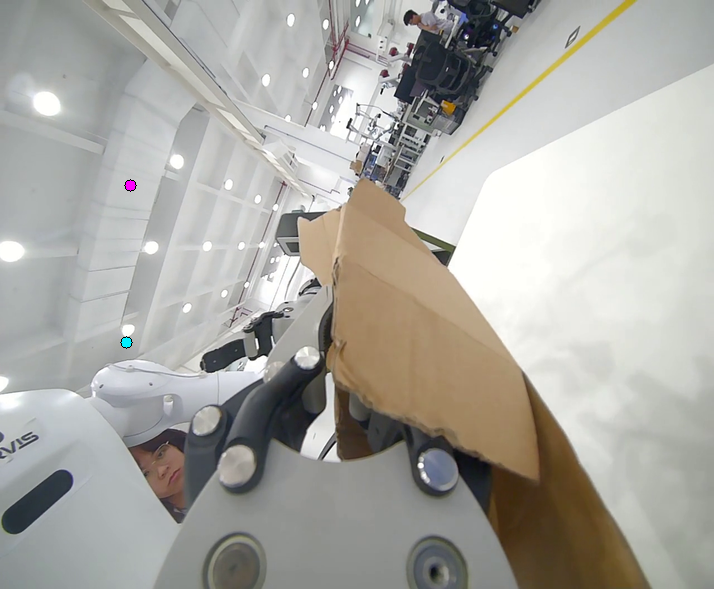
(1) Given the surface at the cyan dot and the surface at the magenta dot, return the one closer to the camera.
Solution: The surface at the magenta dot, it seems.
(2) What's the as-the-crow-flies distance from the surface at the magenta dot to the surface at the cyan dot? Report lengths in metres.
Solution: Looks like 2.56 m.
